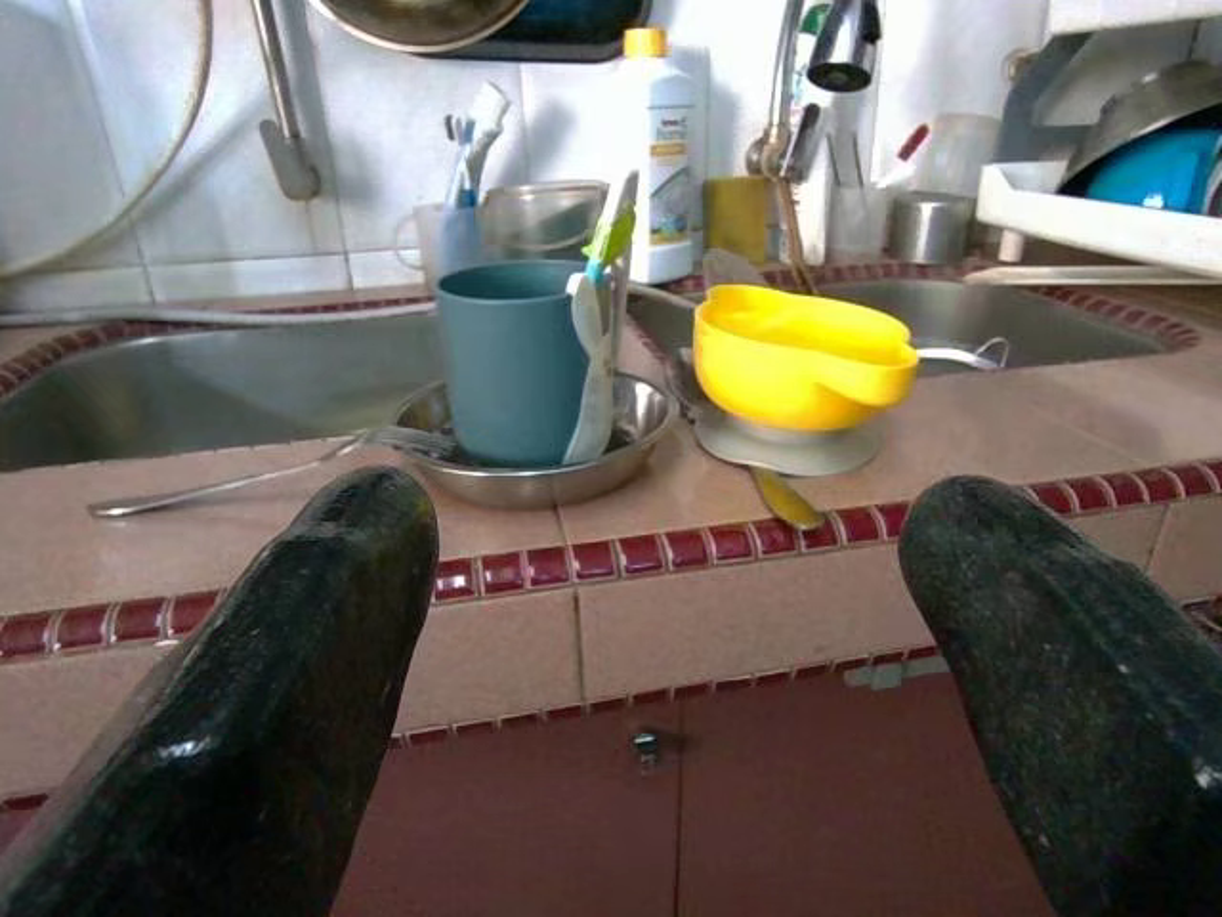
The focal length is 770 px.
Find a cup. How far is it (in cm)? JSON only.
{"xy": [516, 362], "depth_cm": 32.5}
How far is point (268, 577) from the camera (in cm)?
7.0
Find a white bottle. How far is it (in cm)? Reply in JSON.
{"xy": [655, 90], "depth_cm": 68.1}
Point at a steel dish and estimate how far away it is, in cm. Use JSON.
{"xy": [646, 411], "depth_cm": 39.9}
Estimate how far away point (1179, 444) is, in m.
0.392
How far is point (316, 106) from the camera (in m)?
0.713
